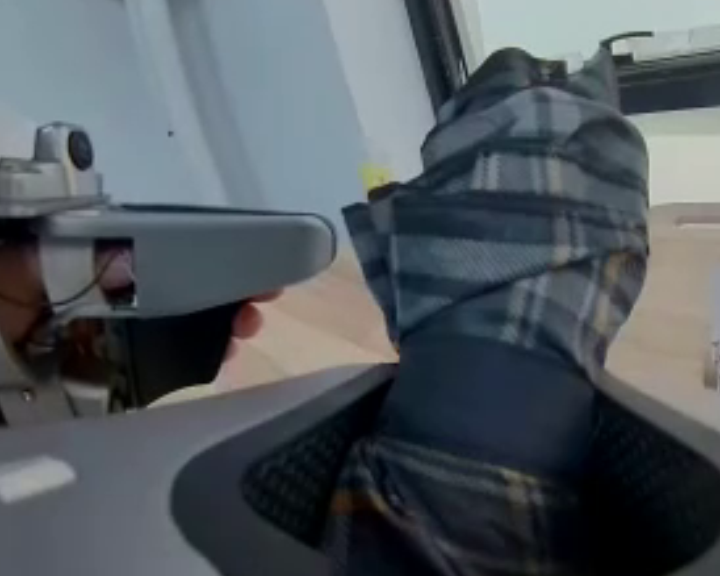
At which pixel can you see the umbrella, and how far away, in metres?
[511, 214], 0.083 meters
